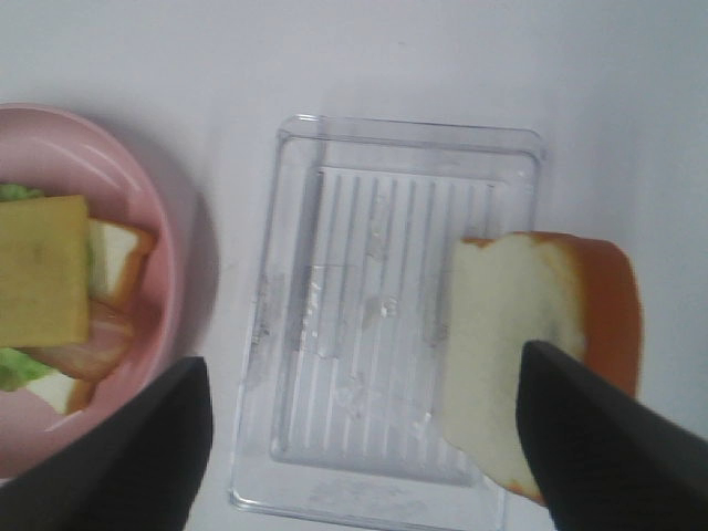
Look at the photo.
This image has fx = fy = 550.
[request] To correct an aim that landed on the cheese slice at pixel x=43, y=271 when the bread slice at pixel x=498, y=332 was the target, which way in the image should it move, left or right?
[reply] right
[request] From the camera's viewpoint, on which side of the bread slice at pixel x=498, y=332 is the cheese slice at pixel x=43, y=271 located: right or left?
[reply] left
